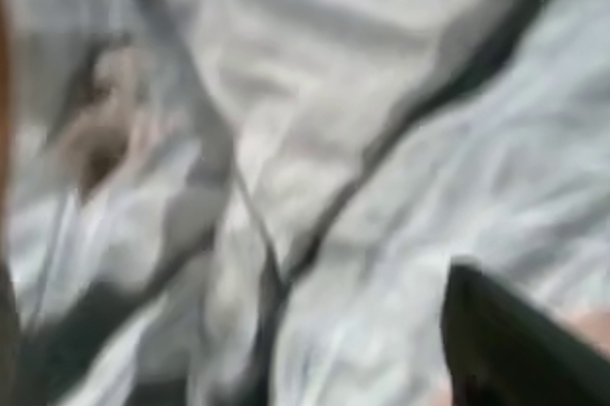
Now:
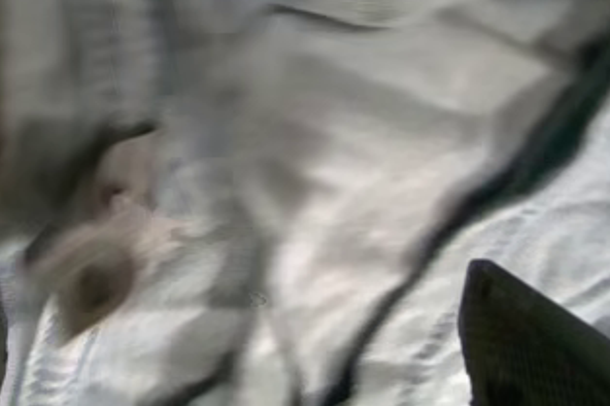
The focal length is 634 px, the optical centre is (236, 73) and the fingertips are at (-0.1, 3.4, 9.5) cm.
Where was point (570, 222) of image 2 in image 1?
[523, 130]
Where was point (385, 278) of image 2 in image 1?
[344, 170]
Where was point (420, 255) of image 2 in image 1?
[374, 152]
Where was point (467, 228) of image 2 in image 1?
[418, 128]
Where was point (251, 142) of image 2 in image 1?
[208, 50]
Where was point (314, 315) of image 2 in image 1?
[280, 198]
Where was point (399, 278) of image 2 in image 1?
[356, 171]
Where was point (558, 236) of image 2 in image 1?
[512, 141]
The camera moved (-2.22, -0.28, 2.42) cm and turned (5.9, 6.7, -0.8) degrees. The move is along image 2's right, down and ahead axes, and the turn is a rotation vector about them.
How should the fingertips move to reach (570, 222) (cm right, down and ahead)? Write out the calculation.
Same point in image 1: (523, 130)
Lens distortion: small
Corrected for the turn = (523, 130) rotated by (-5.9, -6.7, 0.8) degrees = (440, 196)
Disparity in x = 440 - 570 = -130 px
Pixels from centre = 440 - 236 = 204 px
Depth = (focal length · move right - pixels from centre · move ahead) / disparity = (634 · (-2.22) - 204 · 2.42) / (-130) = (-1407.48 - 493.68) / (-130) = -1901.16 / (-130) = 14.6 cm
Right of the camera = (x - centre x) · depth / focal length = (570 - 236) · 14.6 / 634 = 7.7 cm
Down from the camera = (y - centre y) · depth / focal length = (222 - 73) · 14.6 / 634 = 3.4 cm
From the fingertips = (right, down, depth) - fingertips = (7.7, 3.4, 14.6) - (-0.1, 3.4, 9.5) = (7.8, 0.0, 5.1) cm
Between the fingers? no
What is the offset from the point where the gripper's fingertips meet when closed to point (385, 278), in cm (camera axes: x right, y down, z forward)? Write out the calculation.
Same point in image 1: (344, 170)
Lens distortion: small
Corrected for the turn = (344, 170) rotated by (-5.9, -6.7, 0.8) degrees = (268, 237)
Disparity in x = 268 - 385 = -117 px
Pixels from centre = 268 - 236 = 32 px
Depth = (focal length · move right - pixels from centre · move ahead) / disparity = (634 · (-2.22) - 32 · 2.42) / (-117) = (-1407.48 - 77.44) / (-117) = -1484.92 / (-117) = 12.7 cm
Right of the camera = (x - centre x) · depth / focal length = (385 - 236) · 12.7 / 634 = 3.0 cm
Down from the camera = (y - centre y) · depth / focal length = (278 - 73) · 12.7 / 634 = 4.1 cm
From the fingertips = (right, down, depth) - fingertips = (3.0, 4.1, 12.7) - (-0.1, 3.4, 9.5) = (3.1, 0.7, 3.2) cm
Between the fingers? no
